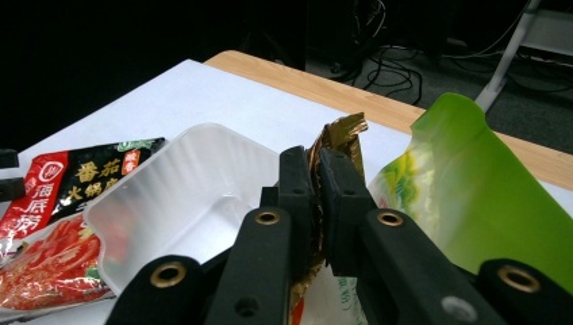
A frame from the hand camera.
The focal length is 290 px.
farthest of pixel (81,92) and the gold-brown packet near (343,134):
Pixel (81,92)
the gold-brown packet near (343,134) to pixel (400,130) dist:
28 cm
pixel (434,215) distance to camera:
10 cm
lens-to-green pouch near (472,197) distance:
9 cm
